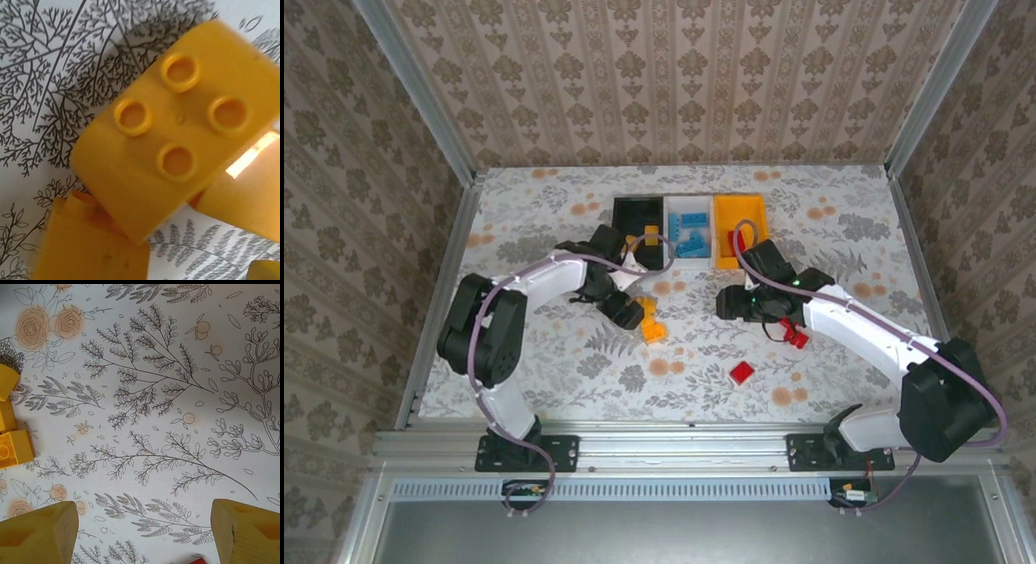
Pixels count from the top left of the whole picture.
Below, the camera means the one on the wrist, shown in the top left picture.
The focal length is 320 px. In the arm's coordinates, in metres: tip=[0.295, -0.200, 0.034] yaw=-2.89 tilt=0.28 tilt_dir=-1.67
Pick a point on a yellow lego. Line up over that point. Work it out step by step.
Yellow lego: at (85, 278)
Spot straight below the gripper: (109, 276)
Gap right in the image ≈ -0.007 m
Gap up in the image ≈ 0.003 m
Image right, in the arm's axes = (cos(yaw), sin(yaw)) = (cos(-2.89), sin(-2.89)) = (-0.969, -0.249)
Image up, in the arm's axes = (-sin(yaw), cos(yaw)) = (0.249, -0.969)
Move = gap right * image right + gap up * image up = -0.007 * (-0.969, -0.249) + 0.003 * (0.249, -0.969) = (0.008, -0.001) m
New position = tip + move = (0.295, -0.200) + (0.008, -0.001) = (0.303, -0.201) m
Length of the move = sqrt(0.008^2 + (-0.001)^2) = 0.008 m
Already lined up (within 0.02 m)? 0.008 < 0.02, so yes
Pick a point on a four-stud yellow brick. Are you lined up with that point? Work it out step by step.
Four-stud yellow brick: at (192, 144)
Spot straight below the gripper: (109, 276)
Gap right in the image ≈ 0.019 m
Gap up in the image ≈ 0.041 m
Image right, in the arm's axes = (cos(yaw), sin(yaw)) = (cos(-2.89), sin(-2.89)) = (-0.969, -0.249)
Image up, in the arm's axes = (-sin(yaw), cos(yaw)) = (0.249, -0.969)
Move = gap right * image right + gap up * image up = 0.019 * (-0.969, -0.249) + 0.041 * (0.249, -0.969) = (-0.008, -0.044) m
New position = tip + move = (0.295, -0.200) + (-0.008, -0.044) = (0.287, -0.244) m
Length of the move = sqrt((-0.008)^2 + (-0.044)^2) = 0.045 m
Lined up (within 0.02 m)? 0.045 >= 0.02, so no
